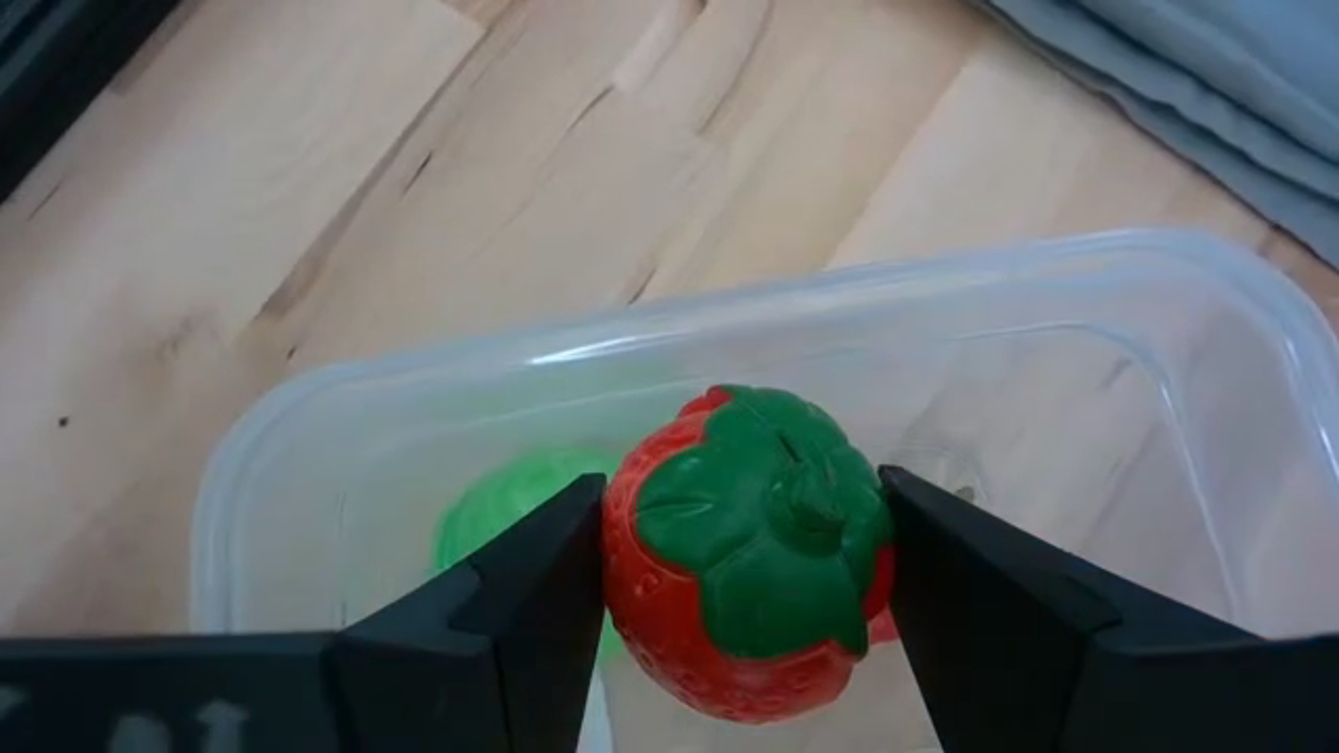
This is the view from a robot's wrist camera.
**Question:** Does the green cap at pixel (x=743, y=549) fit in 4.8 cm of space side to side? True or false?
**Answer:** True.

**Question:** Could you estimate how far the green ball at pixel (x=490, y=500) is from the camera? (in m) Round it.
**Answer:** Roughly 0.19 m.

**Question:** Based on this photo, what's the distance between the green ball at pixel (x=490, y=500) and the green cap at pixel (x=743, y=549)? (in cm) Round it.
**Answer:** Roughly 12 cm.

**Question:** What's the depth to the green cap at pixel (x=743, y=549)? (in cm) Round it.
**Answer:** Roughly 8 cm.

